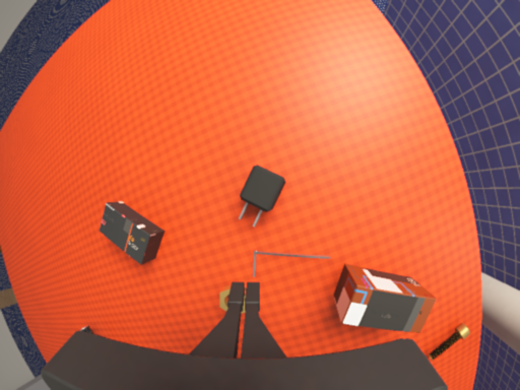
wrist-cam fingertip alignment to the box seen at (382,300) (cm): right by 9, down by 1
wrist-cam fingertip alignment to the bolt seen at (450,340) (cm): right by 21, down by 10
wrist-cam fingertip alignment to the charger (cm): right by 1, up by 5
wrist-cam fingertip alignment to the box seen at (131,232) (cm): left by 11, up by 1
